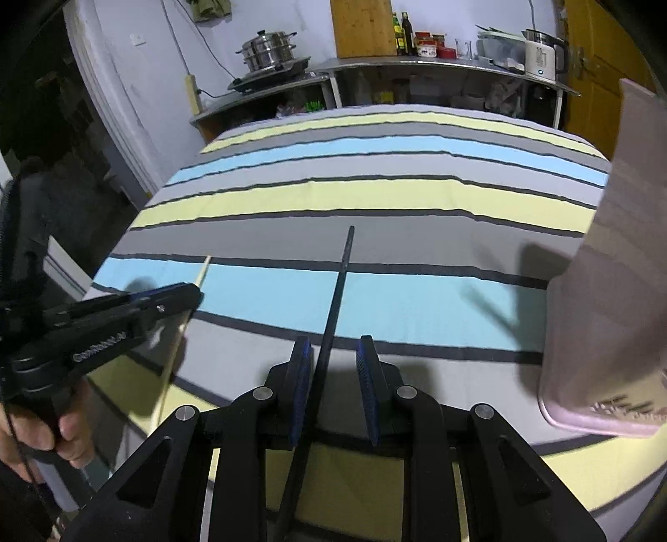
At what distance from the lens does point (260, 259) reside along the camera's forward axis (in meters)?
0.188

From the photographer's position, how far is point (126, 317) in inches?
3.77

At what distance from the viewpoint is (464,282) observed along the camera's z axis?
13.8 centimetres

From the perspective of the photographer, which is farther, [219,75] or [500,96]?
[219,75]

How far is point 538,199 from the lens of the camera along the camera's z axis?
0.541 ft

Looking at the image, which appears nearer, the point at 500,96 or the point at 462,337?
the point at 462,337

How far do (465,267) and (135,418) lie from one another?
0.254m

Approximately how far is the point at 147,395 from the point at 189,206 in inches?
8.94

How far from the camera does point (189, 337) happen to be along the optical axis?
16.0 centimetres

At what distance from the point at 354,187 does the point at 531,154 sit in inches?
9.21

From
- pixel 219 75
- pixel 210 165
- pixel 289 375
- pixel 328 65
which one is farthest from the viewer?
pixel 219 75

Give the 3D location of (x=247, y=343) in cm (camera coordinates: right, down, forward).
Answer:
(-5.1, 3.9, 14.8)

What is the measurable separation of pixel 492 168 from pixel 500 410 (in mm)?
219

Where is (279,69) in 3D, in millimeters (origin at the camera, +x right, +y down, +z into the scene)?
(-216, -890, 799)

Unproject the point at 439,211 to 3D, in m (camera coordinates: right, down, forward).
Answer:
(0.081, -0.052, 0.176)

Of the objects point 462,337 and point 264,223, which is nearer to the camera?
point 462,337

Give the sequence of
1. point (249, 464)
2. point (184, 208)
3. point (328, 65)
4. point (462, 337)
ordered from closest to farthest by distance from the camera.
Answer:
point (249, 464) < point (462, 337) < point (184, 208) < point (328, 65)

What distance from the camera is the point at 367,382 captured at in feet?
0.290

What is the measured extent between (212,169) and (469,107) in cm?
129.8

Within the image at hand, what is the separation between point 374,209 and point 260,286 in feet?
0.337

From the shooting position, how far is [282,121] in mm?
402

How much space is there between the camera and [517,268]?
0.440 ft

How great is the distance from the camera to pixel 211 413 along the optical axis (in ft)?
0.236
